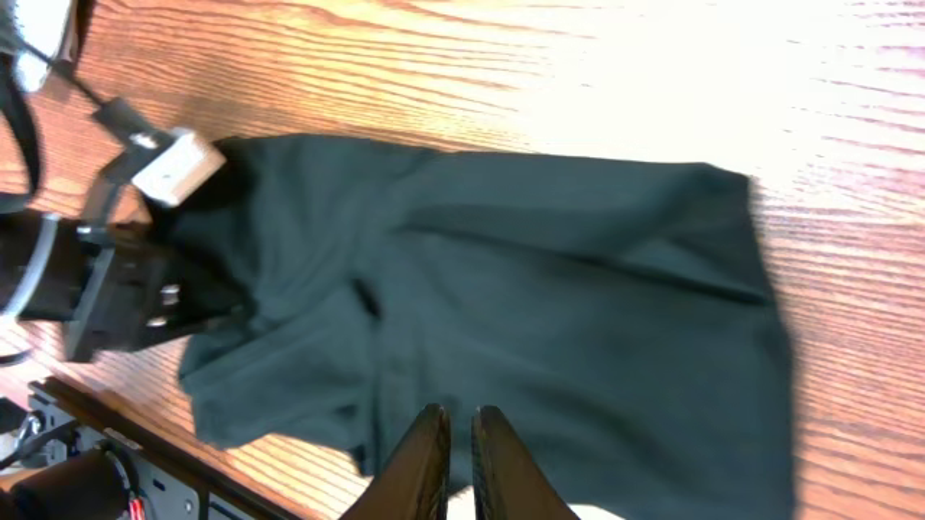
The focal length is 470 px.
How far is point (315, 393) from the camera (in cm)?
32.2
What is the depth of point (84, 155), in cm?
40.7
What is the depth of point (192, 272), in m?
0.294
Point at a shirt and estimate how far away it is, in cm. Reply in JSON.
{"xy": [564, 275], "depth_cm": 24.9}
